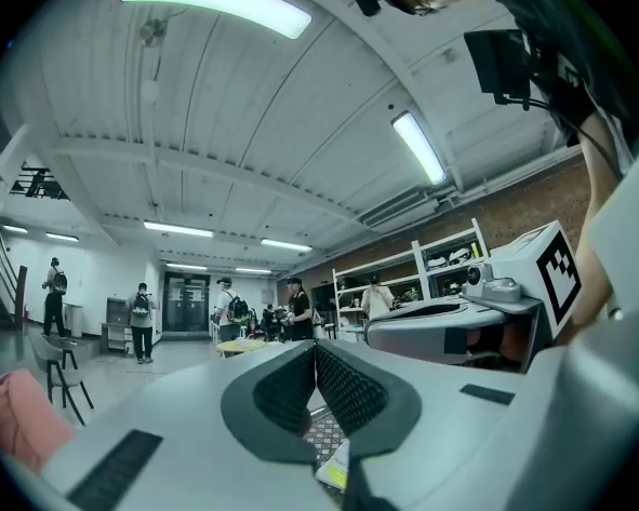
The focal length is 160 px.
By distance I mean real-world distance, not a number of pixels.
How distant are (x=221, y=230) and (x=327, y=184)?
2609mm

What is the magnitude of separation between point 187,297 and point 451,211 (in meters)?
7.962

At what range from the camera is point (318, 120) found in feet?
4.784

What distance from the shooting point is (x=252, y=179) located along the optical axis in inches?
78.29

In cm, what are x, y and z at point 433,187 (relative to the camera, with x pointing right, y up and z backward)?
(203.0, 121.9, -244.7)

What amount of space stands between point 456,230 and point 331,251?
3274 mm

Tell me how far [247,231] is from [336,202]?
7.153 ft

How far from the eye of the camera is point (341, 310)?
359.6cm

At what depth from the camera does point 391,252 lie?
3487mm

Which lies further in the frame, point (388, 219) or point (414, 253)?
point (388, 219)

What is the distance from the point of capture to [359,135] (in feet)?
5.461

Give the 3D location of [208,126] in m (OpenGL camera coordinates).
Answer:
(-1.194, 1.404, -1.263)

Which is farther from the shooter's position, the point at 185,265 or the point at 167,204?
the point at 185,265

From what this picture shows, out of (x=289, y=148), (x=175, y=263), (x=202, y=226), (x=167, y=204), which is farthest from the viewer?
(x=175, y=263)

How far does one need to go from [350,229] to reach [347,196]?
126.5 centimetres

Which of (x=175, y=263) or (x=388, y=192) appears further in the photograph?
(x=175, y=263)

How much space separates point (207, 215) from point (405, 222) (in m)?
4.040

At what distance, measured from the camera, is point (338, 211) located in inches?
116.50

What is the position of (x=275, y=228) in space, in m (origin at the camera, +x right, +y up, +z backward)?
(-1.021, 0.627, -3.629)

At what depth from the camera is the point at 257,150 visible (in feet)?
5.636

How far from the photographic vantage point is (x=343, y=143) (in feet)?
5.777

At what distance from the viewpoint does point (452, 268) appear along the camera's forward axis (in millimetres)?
2017

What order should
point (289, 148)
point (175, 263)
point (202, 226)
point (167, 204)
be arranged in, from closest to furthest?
1. point (289, 148)
2. point (167, 204)
3. point (202, 226)
4. point (175, 263)
